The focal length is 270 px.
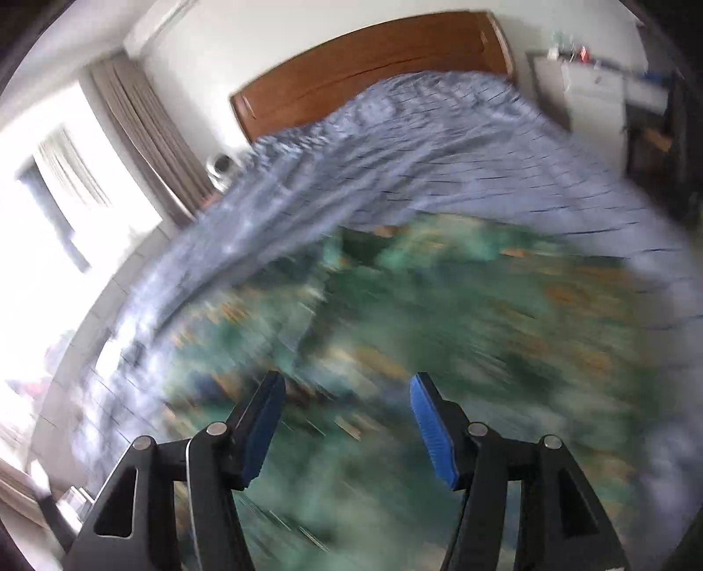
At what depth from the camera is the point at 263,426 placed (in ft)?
0.275

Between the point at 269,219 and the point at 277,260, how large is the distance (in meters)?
0.299

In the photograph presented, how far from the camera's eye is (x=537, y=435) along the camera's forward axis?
126 mm

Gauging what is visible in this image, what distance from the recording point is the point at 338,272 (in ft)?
1.146

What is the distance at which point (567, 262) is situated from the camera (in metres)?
0.209

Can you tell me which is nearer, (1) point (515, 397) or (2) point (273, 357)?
(1) point (515, 397)

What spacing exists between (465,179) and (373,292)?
34.0cm

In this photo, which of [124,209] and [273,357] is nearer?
[273,357]

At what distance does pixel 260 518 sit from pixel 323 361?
161 millimetres

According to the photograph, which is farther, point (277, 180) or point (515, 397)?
point (277, 180)

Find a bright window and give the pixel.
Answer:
[57, 219]

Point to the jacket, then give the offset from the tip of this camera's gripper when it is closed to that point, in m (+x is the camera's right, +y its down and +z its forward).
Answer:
(439, 333), offset (0.079, -0.011, 0.087)

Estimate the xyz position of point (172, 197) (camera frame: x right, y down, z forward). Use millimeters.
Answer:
(-1468, -906, 1880)

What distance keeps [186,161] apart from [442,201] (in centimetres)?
242.2

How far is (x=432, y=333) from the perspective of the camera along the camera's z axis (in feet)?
0.721

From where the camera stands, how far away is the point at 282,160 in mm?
1198

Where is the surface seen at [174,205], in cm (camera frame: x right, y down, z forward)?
(-146.4, -85.1, 192.8)

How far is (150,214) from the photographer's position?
1843mm

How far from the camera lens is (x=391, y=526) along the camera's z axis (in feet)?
0.438
